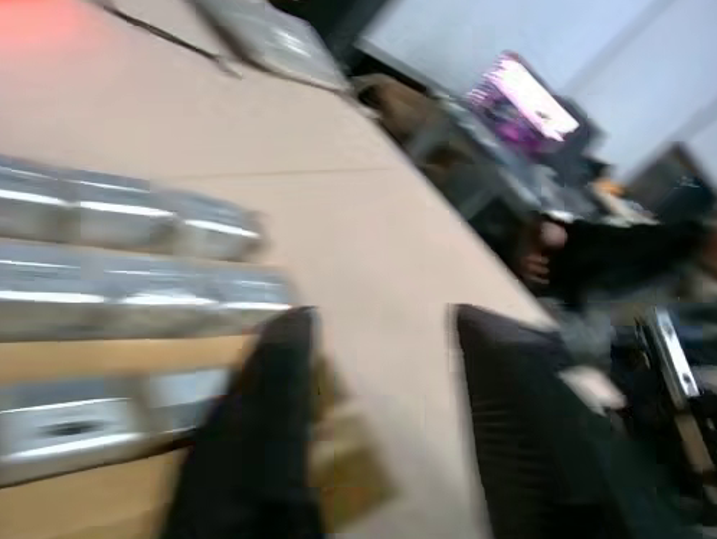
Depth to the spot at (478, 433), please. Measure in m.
The depth is 0.085 m.

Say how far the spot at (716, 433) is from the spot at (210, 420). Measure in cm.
That's roughly 19.9 cm.

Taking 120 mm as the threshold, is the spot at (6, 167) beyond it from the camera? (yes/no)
Yes.

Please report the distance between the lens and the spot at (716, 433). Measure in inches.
Somewhere near 8.0 in.

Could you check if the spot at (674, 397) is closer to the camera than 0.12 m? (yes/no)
No.

